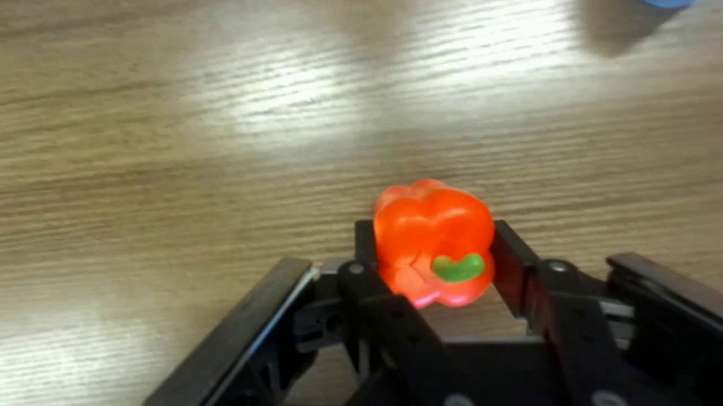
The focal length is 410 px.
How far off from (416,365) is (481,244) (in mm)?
81

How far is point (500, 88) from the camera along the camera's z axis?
212mm

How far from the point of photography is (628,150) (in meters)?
0.21

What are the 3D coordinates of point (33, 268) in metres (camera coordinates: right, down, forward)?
(-0.191, 0.037, 0.240)

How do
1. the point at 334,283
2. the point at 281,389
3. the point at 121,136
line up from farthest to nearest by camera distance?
1. the point at 121,136
2. the point at 334,283
3. the point at 281,389

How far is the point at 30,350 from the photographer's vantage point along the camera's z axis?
242mm

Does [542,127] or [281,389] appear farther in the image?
[542,127]

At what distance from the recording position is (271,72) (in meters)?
0.22

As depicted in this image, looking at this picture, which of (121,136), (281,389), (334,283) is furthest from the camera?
(121,136)

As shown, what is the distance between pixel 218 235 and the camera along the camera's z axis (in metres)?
0.23

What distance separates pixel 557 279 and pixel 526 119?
117 mm

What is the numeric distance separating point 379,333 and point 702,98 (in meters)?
0.21

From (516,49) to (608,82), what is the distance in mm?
48

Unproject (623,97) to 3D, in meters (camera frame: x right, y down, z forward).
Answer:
(0.129, -0.053, 0.206)

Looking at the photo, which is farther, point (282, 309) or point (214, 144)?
point (214, 144)

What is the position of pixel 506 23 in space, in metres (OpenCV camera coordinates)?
(0.072, -0.092, 0.210)

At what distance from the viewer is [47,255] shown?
0.784ft

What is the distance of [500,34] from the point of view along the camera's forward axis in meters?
0.21

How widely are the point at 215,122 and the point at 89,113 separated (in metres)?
0.07

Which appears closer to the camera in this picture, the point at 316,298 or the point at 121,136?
the point at 316,298

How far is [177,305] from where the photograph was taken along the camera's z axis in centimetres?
23.2

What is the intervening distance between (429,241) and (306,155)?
3.93 inches

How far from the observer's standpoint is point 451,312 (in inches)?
8.57
